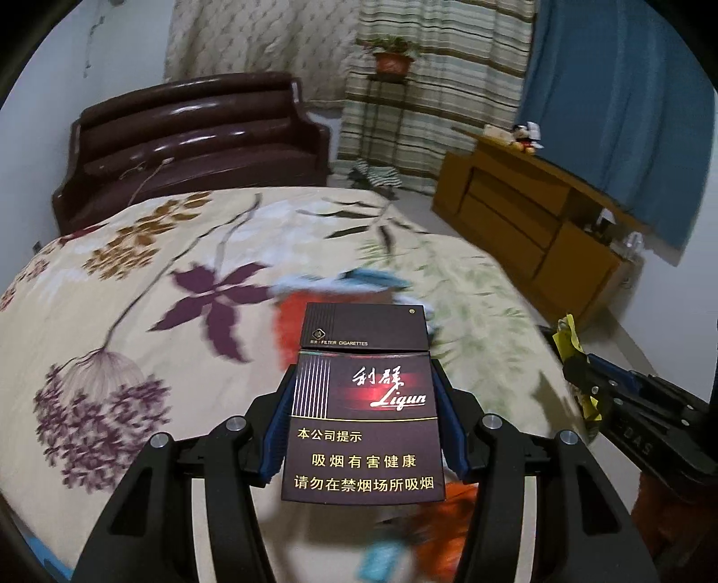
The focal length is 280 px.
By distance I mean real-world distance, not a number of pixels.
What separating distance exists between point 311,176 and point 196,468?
190.2 cm

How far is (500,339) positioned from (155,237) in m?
0.43

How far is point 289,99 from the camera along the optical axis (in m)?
1.70

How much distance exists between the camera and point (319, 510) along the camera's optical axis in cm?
11.8

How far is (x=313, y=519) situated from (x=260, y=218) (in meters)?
0.37

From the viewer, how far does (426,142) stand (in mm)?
1901

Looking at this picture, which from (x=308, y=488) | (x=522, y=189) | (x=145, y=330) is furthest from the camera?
(x=522, y=189)

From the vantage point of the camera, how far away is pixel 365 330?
116mm

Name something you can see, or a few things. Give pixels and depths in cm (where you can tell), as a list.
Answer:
- wooden cabinet [530,224]: 117.5 cm
- floral bedspread [135,287]: 21.5 cm
- potted plant [394,56]
- dark brown headboard [193,135]: 141.4 cm
- blue curtain [619,112]

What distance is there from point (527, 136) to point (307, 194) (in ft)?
4.86

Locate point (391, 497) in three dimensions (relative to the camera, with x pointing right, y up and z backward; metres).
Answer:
(0.009, -0.061, -0.070)

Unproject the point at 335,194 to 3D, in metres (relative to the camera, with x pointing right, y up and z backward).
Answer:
(-0.050, 0.194, -0.470)

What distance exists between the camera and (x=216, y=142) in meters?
1.50

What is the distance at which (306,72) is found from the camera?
165.4 cm

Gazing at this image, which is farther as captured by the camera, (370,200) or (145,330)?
(370,200)

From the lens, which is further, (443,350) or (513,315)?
(513,315)

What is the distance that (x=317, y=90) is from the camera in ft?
5.87

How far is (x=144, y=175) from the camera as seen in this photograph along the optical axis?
1.17m
